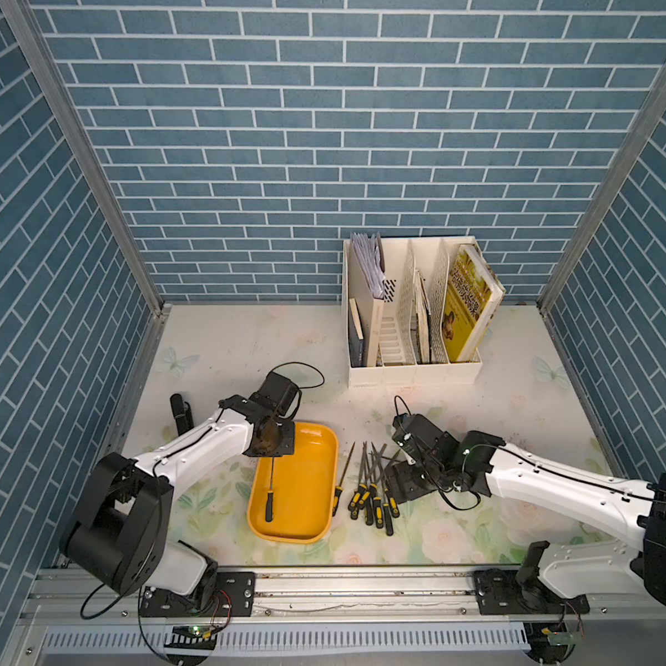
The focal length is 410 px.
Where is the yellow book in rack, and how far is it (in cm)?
(474, 294), 94.1 cm
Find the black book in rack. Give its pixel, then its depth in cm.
(358, 347), 93.3 cm
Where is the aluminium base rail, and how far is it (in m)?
(411, 609), 0.741 m
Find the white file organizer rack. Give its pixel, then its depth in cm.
(409, 318), 103.2 cm
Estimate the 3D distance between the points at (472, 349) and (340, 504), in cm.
48.9
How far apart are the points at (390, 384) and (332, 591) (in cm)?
47.4
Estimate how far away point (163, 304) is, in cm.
125.9
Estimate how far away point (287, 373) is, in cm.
108.4
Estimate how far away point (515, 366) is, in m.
1.09
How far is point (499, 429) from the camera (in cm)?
97.6
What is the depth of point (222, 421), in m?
0.59
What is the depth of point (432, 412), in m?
1.00
